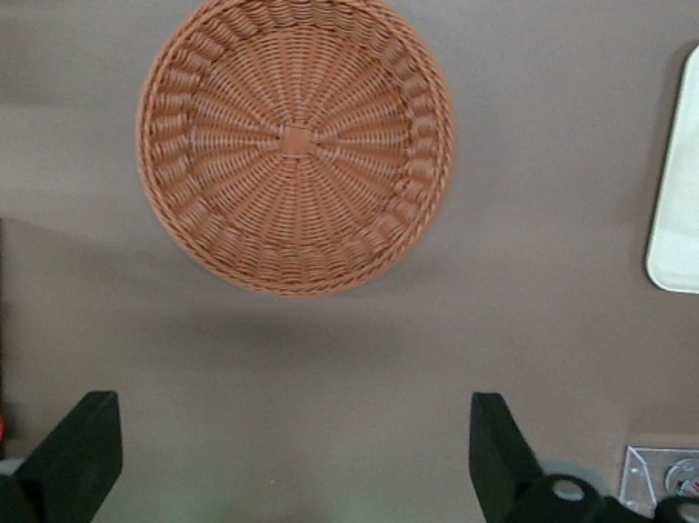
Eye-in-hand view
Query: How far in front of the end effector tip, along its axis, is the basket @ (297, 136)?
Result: I'd say 438 mm.
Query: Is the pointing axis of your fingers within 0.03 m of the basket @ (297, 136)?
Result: No.
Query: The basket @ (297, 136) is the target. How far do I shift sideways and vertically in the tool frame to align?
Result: It's 31 mm left and 54 mm up.
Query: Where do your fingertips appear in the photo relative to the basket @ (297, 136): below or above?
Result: In the photo, the fingertips are below the basket @ (297, 136).
